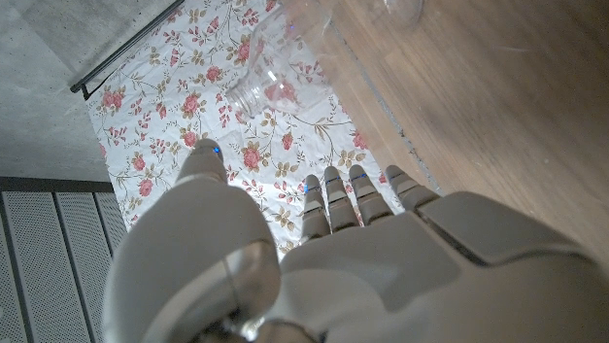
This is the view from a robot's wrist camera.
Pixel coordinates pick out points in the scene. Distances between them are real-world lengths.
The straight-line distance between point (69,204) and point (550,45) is 1.890 m.
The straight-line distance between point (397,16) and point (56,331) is 1.651 m.
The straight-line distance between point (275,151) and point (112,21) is 0.767 m.
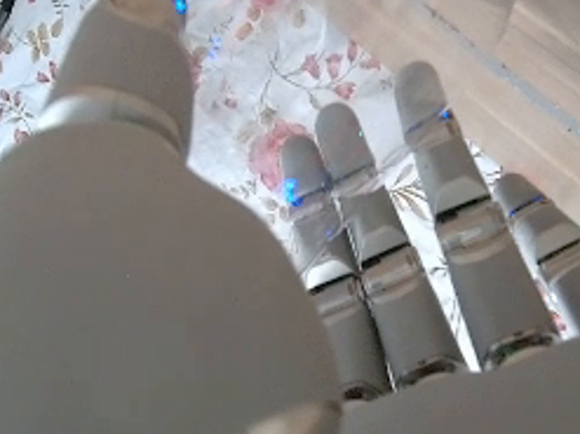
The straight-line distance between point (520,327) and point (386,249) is 0.038 m.
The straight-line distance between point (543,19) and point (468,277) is 0.109 m.
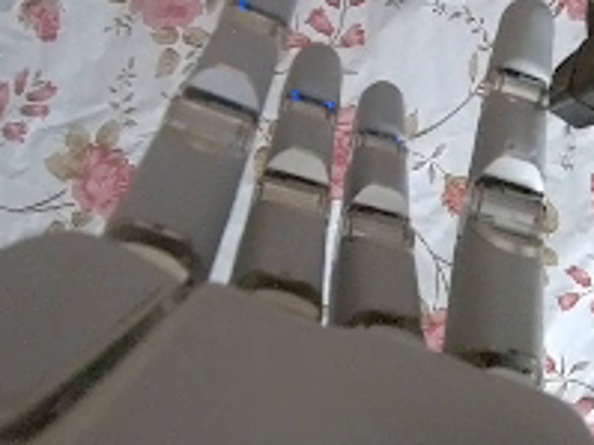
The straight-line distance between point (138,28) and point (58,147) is 0.118 m.
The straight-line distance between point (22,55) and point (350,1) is 0.288 m.
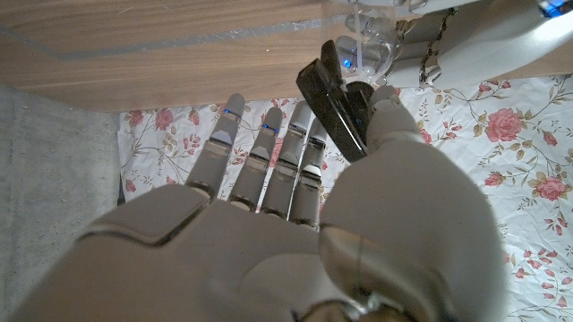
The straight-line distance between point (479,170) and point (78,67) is 0.925 m.
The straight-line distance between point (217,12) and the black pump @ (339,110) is 0.256 m.
